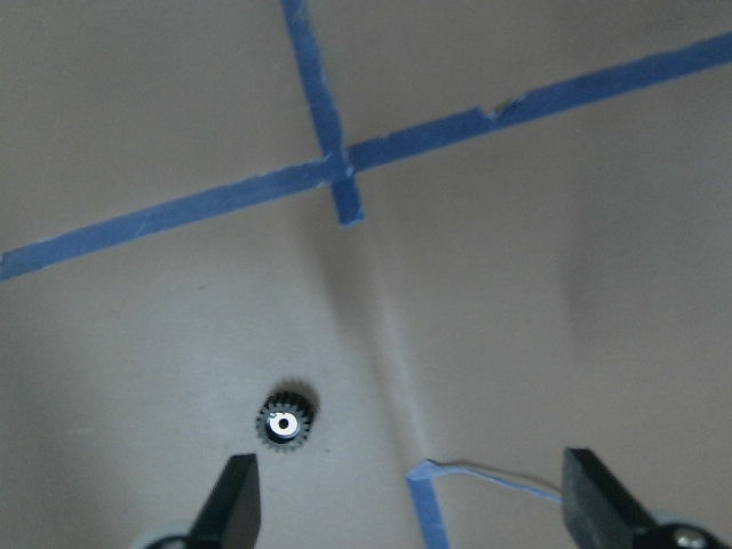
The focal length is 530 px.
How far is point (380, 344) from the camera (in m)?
0.21
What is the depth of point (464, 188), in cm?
19.6
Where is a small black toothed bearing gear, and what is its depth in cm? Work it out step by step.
Pixel: (286, 416)
Endpoints: (260, 408), (308, 432)
Apparent size = √((308 − 260)² + (432 − 408)²) = 54 px
Actual size ≈ 2.2 cm
Depth = focal length × actual size / apparent size = 530 × 2.2 / 54 = 21.6 cm
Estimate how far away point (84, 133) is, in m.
0.20
